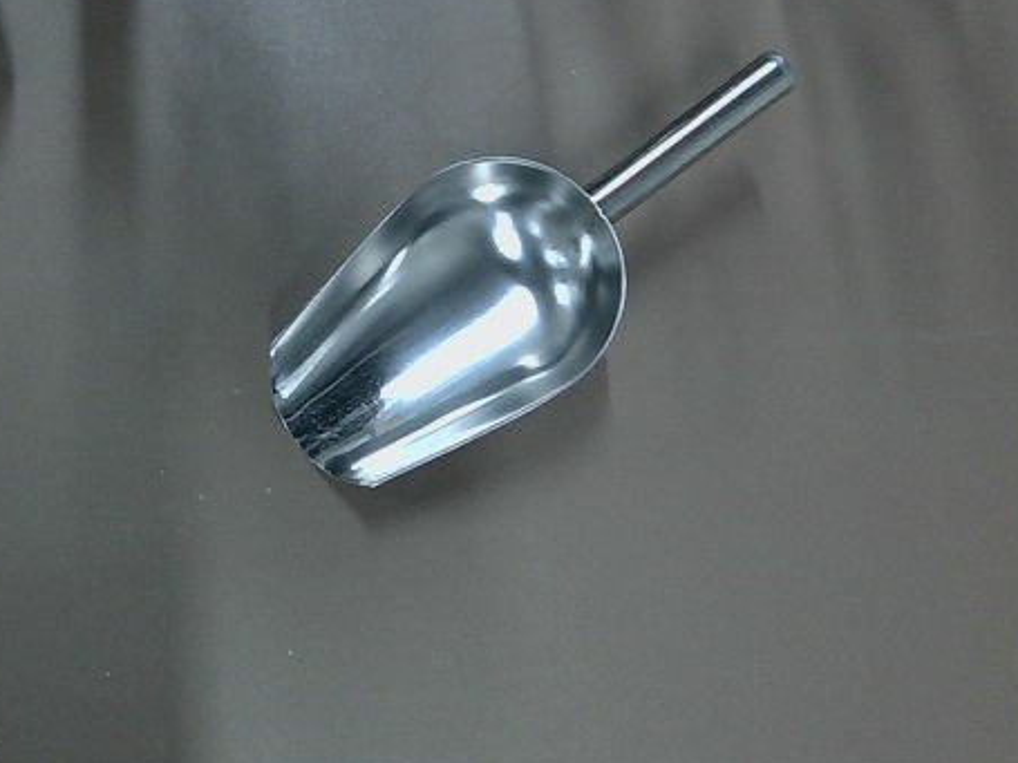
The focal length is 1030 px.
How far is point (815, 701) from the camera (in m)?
0.410
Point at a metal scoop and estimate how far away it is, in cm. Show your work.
Pixel: (477, 305)
Opposite edges: (455, 166), (615, 326)
Size in the image = √((615 - 455)² + (326 - 166)²) = 226 px
Physical size ≈ 8.8 cm
Depth = focal length · physical size / size in the image = 1030 · 8.8 / 226 = 40.1 cm
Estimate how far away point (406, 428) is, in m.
0.410
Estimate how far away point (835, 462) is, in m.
0.429
